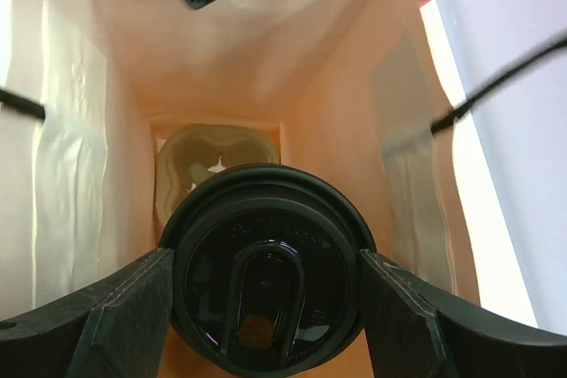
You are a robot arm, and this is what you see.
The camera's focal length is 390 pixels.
Locate the round black lid in 3D relative to the camera. Output x, y, z in centimetres, where the axes are x forward, y left, z up. -> (13.5, 0.0, -1.6)
